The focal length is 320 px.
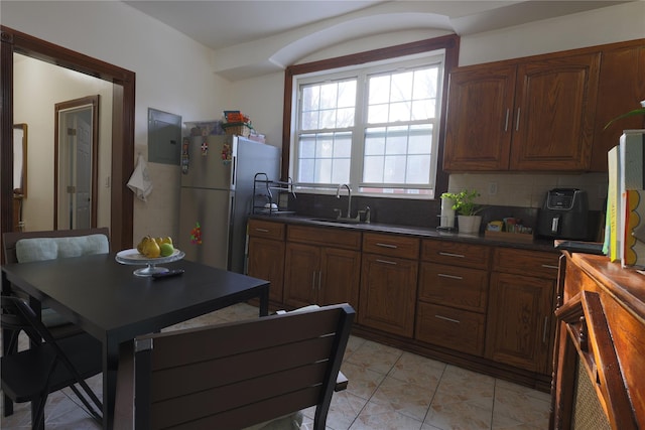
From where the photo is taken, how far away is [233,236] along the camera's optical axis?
3.31 meters

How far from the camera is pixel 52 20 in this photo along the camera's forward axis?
8.55 feet

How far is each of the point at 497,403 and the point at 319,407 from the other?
1.60 meters

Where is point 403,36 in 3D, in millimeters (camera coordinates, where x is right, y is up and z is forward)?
(784, 1724, 3137)

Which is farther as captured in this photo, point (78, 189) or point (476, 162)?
point (78, 189)

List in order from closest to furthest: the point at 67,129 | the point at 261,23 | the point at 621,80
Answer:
1. the point at 621,80
2. the point at 261,23
3. the point at 67,129

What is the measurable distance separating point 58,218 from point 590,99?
18.7 ft

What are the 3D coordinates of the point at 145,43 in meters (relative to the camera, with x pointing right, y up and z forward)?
(-1.78, 1.73, 3.27)

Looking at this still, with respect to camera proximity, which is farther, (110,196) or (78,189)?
(78,189)

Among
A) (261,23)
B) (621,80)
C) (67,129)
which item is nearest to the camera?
(621,80)

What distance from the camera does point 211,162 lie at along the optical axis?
3350mm

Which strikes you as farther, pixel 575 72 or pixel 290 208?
pixel 290 208

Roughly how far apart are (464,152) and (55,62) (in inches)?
136

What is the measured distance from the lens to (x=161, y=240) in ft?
5.28

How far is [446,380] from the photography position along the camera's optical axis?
2.14 m

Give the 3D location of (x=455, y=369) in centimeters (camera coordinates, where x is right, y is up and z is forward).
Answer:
(93, -108, 228)

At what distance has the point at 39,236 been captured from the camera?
6.00 feet

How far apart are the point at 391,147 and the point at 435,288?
5.06 ft

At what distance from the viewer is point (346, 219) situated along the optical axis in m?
3.25

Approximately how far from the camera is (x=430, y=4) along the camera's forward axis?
2676 mm

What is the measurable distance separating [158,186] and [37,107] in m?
2.55

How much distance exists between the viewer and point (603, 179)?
2.36 meters

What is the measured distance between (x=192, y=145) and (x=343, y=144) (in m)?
1.62
